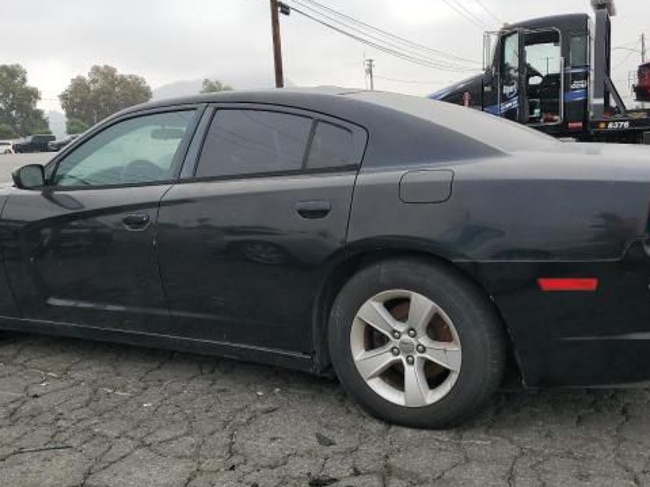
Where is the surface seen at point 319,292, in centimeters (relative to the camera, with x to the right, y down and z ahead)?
(-2, 21, 291)

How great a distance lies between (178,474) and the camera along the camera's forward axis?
2558mm

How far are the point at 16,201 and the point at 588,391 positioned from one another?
10.3 ft

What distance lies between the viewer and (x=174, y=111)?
351 centimetres

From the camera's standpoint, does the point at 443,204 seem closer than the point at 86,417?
Yes

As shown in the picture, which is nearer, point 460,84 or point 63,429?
point 63,429

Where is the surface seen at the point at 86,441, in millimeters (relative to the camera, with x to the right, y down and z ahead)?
(-1018, 844, 2866)

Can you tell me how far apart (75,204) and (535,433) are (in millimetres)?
2502

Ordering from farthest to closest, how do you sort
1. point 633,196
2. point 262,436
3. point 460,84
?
point 460,84 > point 262,436 > point 633,196

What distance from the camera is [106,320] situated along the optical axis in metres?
3.54

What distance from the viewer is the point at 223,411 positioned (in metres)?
3.12

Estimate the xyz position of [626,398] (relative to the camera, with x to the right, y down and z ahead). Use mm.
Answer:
(1346, 692, 3063)

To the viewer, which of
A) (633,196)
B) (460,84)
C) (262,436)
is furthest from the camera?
(460,84)

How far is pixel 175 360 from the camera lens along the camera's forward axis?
3.82 metres

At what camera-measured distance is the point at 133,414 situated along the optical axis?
3.13 m

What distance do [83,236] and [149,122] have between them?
0.69 m

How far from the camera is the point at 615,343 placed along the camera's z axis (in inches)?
97.9

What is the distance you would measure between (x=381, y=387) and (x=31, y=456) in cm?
147

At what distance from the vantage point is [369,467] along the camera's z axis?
8.38 ft

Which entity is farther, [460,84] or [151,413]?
[460,84]

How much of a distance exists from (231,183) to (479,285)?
48.3 inches

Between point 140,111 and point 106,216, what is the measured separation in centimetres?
60

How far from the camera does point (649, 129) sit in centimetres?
1027
